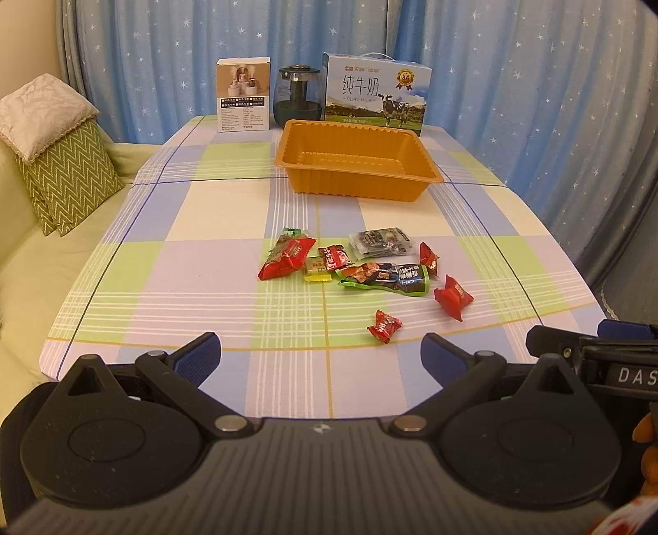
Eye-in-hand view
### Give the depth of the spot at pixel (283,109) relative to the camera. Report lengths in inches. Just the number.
28

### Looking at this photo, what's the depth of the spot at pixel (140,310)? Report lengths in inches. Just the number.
12

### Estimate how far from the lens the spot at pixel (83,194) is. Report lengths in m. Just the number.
0.93

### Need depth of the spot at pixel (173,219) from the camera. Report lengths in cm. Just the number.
44

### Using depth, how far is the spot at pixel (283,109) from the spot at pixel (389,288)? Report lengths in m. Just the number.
0.56

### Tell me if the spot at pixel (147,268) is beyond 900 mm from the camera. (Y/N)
N

